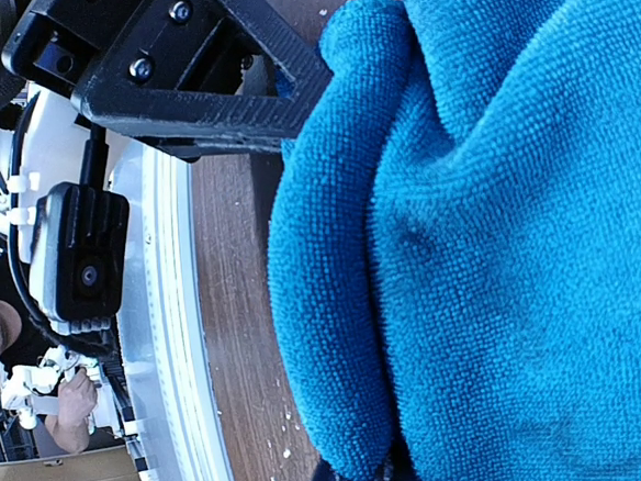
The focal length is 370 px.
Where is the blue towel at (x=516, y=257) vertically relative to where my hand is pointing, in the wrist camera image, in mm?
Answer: 59 up
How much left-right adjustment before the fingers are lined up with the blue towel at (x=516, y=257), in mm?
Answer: 30 right
